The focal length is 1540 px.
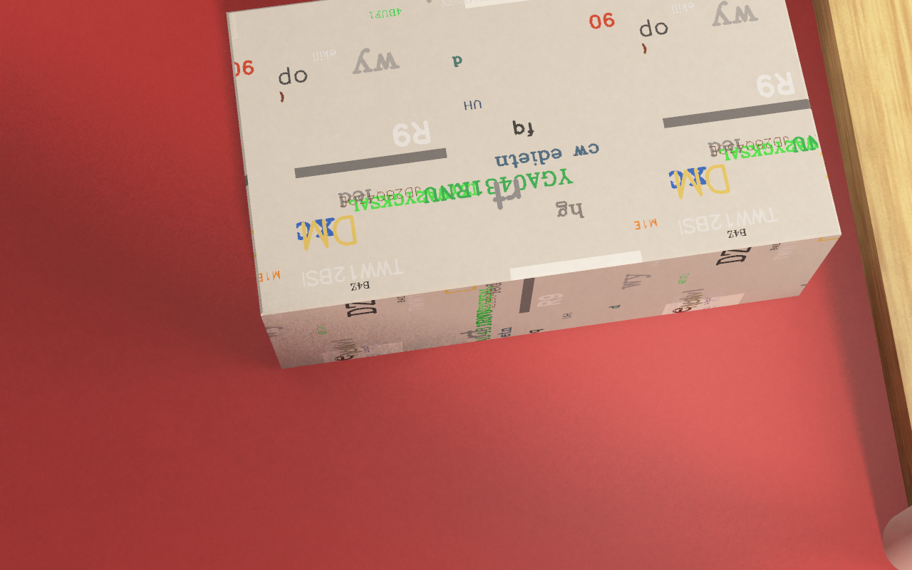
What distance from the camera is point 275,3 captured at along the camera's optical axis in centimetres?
53.4

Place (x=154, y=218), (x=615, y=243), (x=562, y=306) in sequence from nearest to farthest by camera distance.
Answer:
(x=615, y=243)
(x=562, y=306)
(x=154, y=218)

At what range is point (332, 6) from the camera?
46.7 cm

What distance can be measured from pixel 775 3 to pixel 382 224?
0.14 meters

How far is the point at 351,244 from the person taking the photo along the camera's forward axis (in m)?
0.44

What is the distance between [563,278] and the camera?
1.465 ft

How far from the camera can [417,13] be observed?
46.7 cm

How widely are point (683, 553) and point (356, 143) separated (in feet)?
0.53

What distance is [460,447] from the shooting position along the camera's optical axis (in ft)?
1.59

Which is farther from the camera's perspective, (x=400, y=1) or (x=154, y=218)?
(x=154, y=218)

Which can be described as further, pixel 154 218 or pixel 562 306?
pixel 154 218

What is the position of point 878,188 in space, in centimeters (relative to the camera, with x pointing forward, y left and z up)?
(49.4, -13.6, 3.1)

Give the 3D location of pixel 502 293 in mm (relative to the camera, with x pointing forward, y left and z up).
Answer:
(451, -14, -3)

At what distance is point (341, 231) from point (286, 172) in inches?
0.97

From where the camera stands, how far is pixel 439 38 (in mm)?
464

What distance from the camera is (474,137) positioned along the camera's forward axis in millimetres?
454

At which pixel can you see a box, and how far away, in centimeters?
(520,167), 45.1 centimeters

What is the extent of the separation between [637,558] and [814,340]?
92 millimetres
